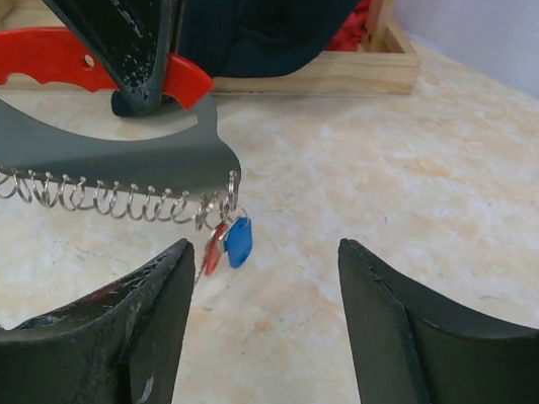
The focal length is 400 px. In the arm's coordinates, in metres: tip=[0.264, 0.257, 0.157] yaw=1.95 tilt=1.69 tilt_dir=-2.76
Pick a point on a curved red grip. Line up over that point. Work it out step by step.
Curved red grip: pixel (49, 55)
Where the gripper would land: (252, 394)
Error right in the image ~ -0.106 m
Error up in the image ~ 0.084 m
Image right, in the arm's axes = (cos(yaw), sin(yaw)) = (cos(1.95), sin(1.95)) = (-0.370, 0.929)
Image up, in the arm's axes = (-sin(yaw), cos(yaw)) = (-0.929, -0.370)
Move = error right * image right + error up * image up = -0.106 * (-0.370, 0.929) + 0.084 * (-0.929, -0.370) = (-0.039, -0.130) m
Target = tip + move = (0.264, 0.257) + (-0.039, -0.130) = (0.225, 0.127) m
Distance to move = sqrt((-0.039)**2 + (-0.130)**2) = 0.136 m
Lined up already (within 0.02 m)? 0.136 >= 0.02, so no
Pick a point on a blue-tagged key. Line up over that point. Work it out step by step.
Blue-tagged key: pixel (237, 245)
Where the gripper would land: (252, 394)
Error right in the image ~ -0.015 m
Error up in the image ~ 0.070 m
Image right, in the arm's axes = (cos(yaw), sin(yaw)) = (cos(1.95), sin(1.95)) = (-0.370, 0.929)
Image up, in the arm's axes = (-sin(yaw), cos(yaw)) = (-0.929, -0.370)
Move = error right * image right + error up * image up = -0.015 * (-0.370, 0.929) + 0.070 * (-0.929, -0.370) = (-0.059, -0.040) m
Target = tip + move = (0.264, 0.257) + (-0.059, -0.040) = (0.205, 0.217) m
Distance to move = sqrt((-0.059)**2 + (-0.040)**2) = 0.071 m
Lined up already (within 0.02 m)? 0.071 >= 0.02, so no
